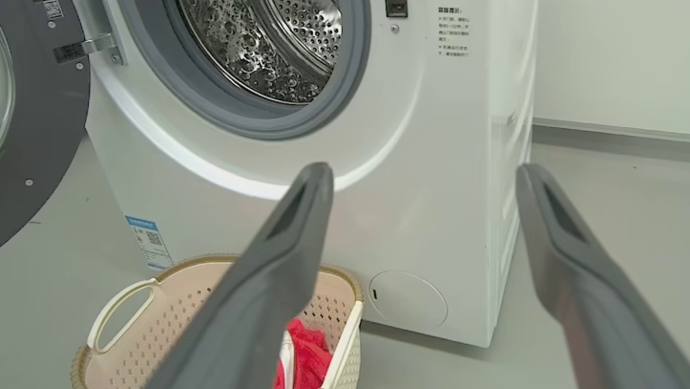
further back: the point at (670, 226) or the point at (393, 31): The point at (670, 226)
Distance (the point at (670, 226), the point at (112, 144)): 895 mm
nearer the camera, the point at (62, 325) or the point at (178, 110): The point at (178, 110)
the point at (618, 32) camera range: 827 mm
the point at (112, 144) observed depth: 681 mm
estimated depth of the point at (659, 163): 912 mm
